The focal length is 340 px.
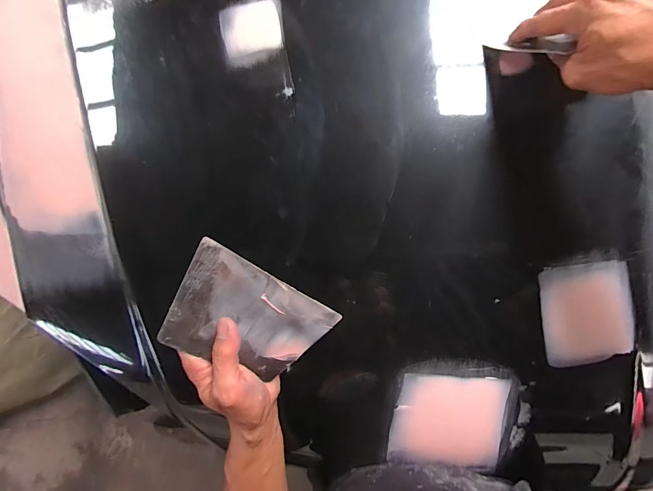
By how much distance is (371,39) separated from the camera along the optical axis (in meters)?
0.36

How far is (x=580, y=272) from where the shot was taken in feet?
1.12

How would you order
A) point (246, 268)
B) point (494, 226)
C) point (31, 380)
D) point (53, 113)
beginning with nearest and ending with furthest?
point (246, 268) → point (494, 226) → point (53, 113) → point (31, 380)

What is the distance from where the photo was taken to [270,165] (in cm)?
35.6

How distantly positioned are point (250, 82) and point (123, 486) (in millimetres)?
1558

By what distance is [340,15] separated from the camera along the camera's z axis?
0.36 metres

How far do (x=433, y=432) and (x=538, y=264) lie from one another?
0.684 ft

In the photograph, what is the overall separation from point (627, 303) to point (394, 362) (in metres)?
0.24

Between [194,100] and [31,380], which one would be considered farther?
[31,380]

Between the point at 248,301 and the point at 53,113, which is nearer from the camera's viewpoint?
the point at 248,301

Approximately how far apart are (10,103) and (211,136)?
0.25 m

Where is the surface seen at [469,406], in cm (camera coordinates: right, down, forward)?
(15.1, 17.0, 36.2)

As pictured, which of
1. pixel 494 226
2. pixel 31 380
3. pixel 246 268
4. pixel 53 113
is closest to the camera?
pixel 246 268

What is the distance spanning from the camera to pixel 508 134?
1.155ft

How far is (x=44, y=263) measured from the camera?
1.277 feet

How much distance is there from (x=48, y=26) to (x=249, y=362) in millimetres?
440

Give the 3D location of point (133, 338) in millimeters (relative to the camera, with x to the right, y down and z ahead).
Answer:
(-216, 105, 385)

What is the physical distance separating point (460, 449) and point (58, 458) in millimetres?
1546

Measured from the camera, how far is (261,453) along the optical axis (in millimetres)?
338

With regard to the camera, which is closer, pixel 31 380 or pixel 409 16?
pixel 409 16

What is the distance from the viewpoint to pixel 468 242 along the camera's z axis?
0.35 metres

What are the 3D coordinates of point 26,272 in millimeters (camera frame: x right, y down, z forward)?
(-350, 32, 400)

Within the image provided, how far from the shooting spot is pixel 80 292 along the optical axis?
0.39 metres
